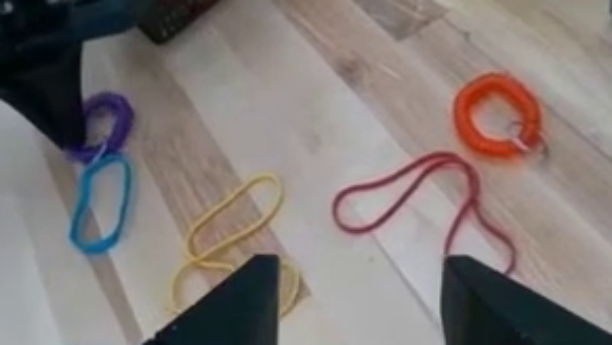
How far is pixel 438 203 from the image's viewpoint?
364mm

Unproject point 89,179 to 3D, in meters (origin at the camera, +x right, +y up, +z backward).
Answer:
(-0.143, -0.005, -0.447)

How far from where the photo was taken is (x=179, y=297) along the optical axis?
377mm

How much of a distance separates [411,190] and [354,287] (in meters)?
0.063

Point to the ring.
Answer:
[108, 118]

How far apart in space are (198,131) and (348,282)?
153mm

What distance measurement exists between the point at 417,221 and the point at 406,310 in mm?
50

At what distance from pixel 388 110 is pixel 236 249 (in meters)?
0.121

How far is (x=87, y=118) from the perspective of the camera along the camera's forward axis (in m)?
0.479

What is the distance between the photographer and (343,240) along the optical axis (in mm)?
368

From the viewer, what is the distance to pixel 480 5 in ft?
1.423

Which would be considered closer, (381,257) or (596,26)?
(381,257)

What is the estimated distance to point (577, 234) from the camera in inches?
13.08

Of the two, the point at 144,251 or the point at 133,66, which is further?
the point at 133,66

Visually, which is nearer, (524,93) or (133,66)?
(524,93)

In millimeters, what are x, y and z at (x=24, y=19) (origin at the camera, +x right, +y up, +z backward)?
(-158, 86, -379)

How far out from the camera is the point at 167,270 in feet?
1.279

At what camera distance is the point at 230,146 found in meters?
0.429
